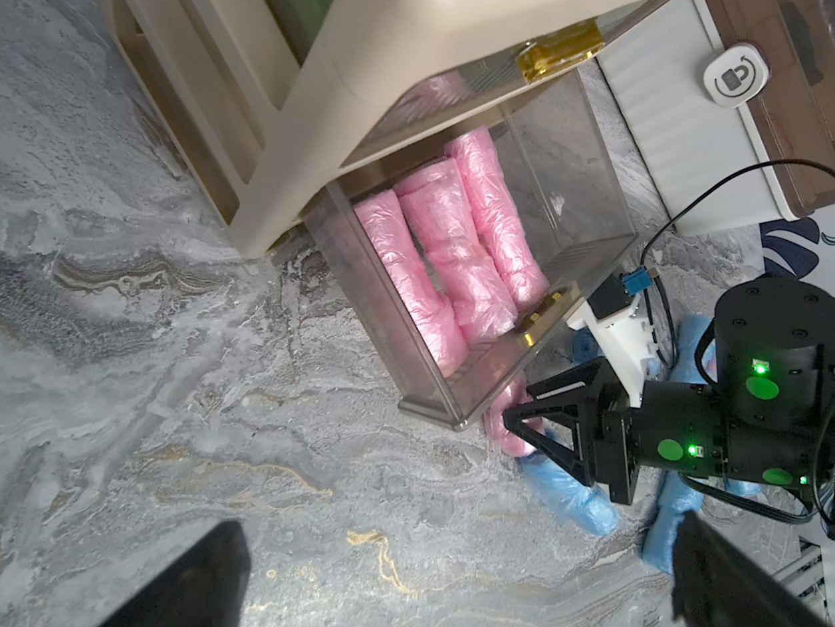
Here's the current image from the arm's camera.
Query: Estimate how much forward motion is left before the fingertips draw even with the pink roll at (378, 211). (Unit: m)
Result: 0.174
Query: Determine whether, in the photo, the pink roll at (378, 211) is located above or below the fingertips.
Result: above
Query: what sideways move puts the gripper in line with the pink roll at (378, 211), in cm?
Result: left by 4.7
